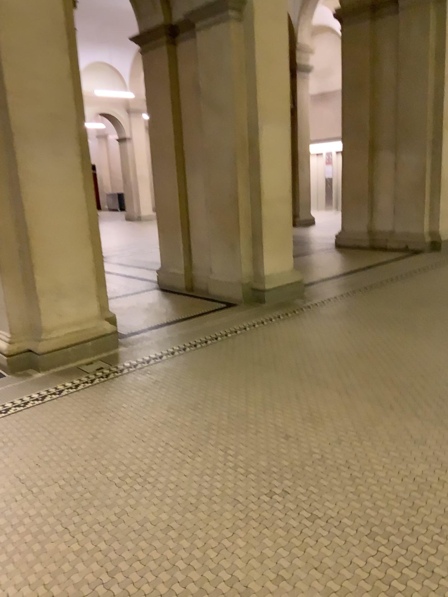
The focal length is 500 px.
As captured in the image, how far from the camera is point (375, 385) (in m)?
3.33

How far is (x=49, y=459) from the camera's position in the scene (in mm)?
2639

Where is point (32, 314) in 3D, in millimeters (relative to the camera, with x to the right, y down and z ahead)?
(-1555, 187, 4051)

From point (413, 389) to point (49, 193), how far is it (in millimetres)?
3039

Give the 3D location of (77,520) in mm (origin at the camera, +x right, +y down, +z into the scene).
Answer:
(-633, 989, 2150)

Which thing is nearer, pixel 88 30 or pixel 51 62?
pixel 51 62

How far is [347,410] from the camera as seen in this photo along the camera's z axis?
299 centimetres

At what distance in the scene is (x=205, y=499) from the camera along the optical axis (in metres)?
2.24

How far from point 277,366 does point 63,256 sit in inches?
76.5

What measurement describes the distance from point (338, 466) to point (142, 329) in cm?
280

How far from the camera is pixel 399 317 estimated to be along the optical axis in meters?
4.81

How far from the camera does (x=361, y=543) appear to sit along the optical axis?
1.93 meters

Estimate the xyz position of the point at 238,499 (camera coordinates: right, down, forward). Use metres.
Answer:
(0.07, 0.93, 2.22)

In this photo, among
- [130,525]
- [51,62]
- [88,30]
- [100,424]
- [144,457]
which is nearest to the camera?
[130,525]

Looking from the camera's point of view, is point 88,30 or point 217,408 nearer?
point 217,408

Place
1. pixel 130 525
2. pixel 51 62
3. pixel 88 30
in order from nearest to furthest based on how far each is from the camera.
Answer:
1. pixel 130 525
2. pixel 51 62
3. pixel 88 30

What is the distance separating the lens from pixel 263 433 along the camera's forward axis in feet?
9.12

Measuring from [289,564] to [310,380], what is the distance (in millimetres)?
1711

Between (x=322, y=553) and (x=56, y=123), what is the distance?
11.3 ft

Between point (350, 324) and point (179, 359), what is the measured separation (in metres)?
1.71

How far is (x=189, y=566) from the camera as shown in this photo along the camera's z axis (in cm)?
186

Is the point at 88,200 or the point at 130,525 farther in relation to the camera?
the point at 88,200

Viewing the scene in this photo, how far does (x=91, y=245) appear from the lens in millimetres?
4266
